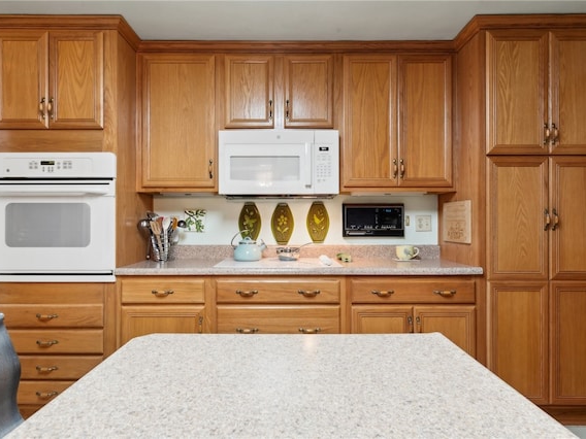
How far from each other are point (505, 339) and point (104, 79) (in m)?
2.71

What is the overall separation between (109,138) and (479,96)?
7.05 ft

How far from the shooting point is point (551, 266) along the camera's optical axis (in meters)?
2.14

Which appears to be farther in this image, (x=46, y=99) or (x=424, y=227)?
(x=424, y=227)

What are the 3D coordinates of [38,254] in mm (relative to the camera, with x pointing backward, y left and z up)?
(-2064, 1428, -194)

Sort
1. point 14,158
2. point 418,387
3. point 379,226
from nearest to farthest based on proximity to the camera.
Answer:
point 418,387 → point 14,158 → point 379,226

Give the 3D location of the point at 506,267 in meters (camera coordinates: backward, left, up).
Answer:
(-2.14, -1.20, -0.27)

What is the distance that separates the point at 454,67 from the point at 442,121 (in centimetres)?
36

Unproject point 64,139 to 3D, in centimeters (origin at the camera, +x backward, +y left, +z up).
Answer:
(-213, 132, 46)

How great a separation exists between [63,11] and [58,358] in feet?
6.34

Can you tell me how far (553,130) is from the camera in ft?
7.05

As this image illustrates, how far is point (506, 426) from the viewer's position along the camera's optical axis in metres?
0.52

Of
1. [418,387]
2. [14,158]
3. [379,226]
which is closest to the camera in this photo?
[418,387]

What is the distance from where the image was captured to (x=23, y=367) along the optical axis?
2018mm

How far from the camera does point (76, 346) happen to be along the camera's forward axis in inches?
80.5

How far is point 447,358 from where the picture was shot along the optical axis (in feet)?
2.58

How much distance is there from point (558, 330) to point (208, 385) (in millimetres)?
2241

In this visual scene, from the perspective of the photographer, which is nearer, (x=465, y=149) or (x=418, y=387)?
(x=418, y=387)

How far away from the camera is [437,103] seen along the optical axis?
7.92ft

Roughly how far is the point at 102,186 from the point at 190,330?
3.13ft

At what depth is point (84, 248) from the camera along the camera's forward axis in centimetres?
208

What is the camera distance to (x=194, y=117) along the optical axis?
2.38 meters

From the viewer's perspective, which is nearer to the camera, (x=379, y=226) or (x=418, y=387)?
(x=418, y=387)
